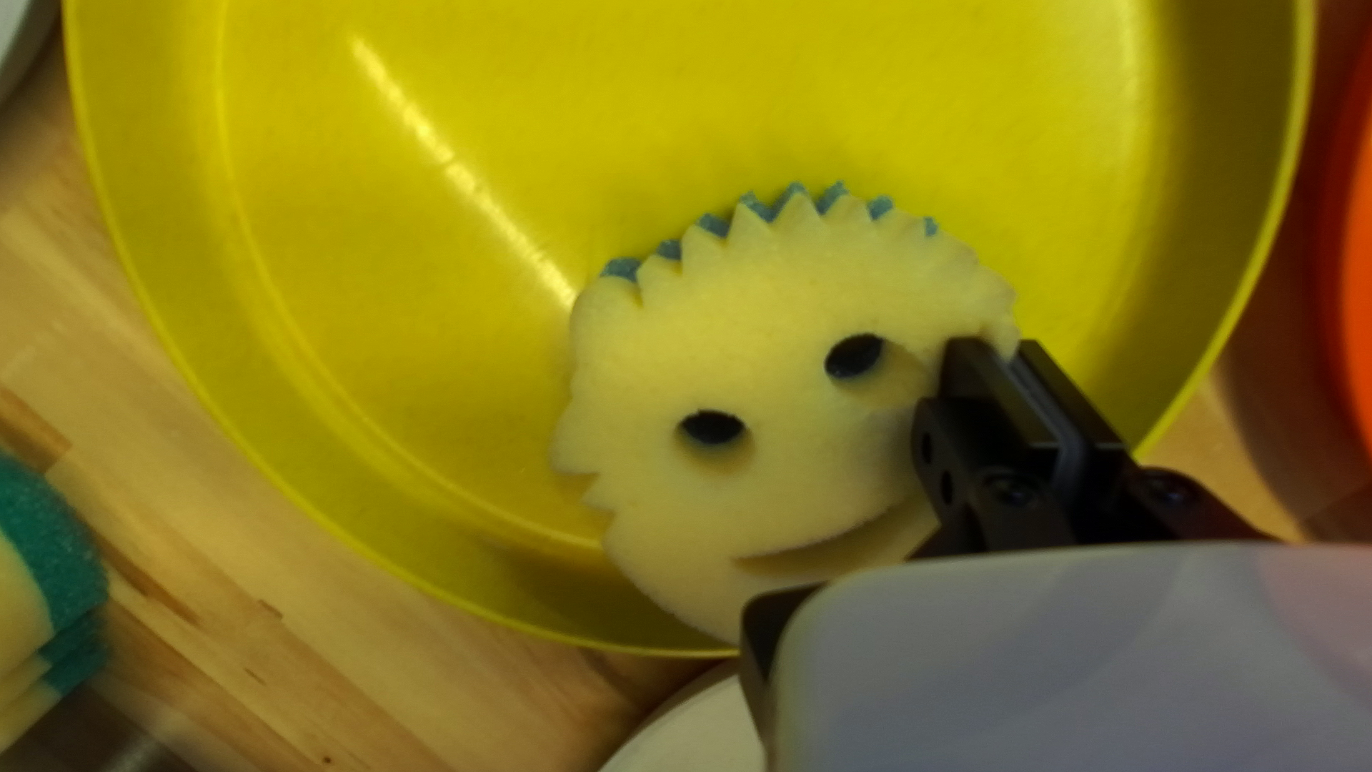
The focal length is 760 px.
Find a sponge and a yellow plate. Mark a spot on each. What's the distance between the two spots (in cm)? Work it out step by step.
Sponge: at (773, 387), depth ~ 15.8 cm
Yellow plate: at (429, 286), depth ~ 19.2 cm
Gap across the image ~ 8.6 cm
Depth gap = 19.2 - 15.8 = 3.4 cm
Total distance = sqrt(gap across the image**2 + depth gap**2) = sqrt(8.6**2 + 3.4**2) = 9.2 cm
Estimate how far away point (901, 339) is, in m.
0.151
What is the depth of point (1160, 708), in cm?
6.4
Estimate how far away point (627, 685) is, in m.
0.234
